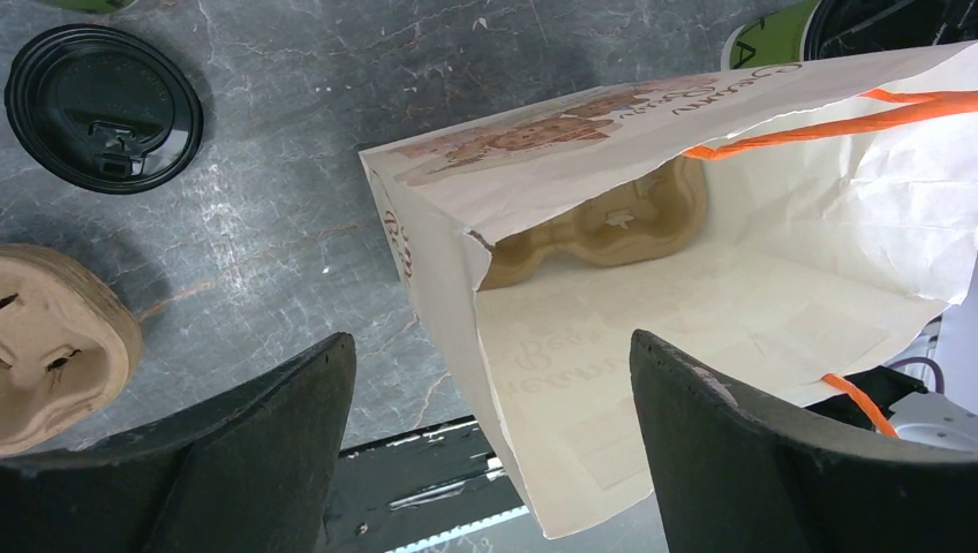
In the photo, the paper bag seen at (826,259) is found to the right of the gripper.
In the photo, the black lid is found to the left of the gripper.
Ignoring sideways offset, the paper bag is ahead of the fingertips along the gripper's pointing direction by 9.3 cm.
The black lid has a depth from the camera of 29.5 cm.
